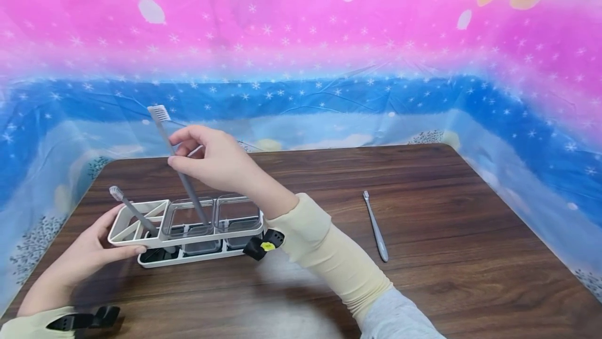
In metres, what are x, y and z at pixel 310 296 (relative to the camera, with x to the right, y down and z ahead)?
(0.008, 0.238, 0.403)

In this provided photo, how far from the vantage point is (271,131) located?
2.088ft

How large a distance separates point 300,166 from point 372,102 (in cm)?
27.1

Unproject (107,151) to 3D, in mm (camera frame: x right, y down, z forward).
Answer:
(-494, -54, 589)

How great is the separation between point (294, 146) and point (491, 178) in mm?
542

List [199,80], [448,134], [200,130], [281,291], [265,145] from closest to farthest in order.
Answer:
[200,130], [281,291], [199,80], [265,145], [448,134]

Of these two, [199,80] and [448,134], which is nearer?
[199,80]

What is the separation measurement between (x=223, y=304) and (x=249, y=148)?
1.363ft

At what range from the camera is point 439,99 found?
64.8cm

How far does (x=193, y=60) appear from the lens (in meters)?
0.479

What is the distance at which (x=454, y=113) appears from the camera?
28.33 inches

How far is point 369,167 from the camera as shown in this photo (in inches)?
25.68

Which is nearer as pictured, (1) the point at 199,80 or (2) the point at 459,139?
(1) the point at 199,80

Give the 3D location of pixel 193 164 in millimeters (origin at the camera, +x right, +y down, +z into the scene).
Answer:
(-117, -7, 248)

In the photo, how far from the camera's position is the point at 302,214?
0.870ft

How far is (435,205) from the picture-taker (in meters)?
0.570

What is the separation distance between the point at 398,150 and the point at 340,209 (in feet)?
1.076

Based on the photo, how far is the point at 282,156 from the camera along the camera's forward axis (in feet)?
2.191

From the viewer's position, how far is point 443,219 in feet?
1.781

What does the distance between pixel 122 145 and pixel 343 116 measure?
568 mm

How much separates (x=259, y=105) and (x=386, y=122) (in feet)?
1.175

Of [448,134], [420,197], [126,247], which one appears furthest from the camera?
[448,134]

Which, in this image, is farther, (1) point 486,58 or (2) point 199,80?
(1) point 486,58
